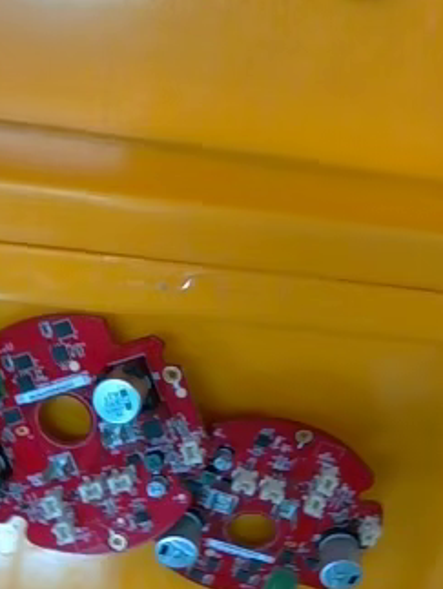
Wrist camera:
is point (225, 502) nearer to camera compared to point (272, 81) No.
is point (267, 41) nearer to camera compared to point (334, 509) Yes.
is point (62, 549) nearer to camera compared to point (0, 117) No.
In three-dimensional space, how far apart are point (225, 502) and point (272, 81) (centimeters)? 15.2 centimeters.
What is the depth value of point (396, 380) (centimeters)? 26.4 centimeters.
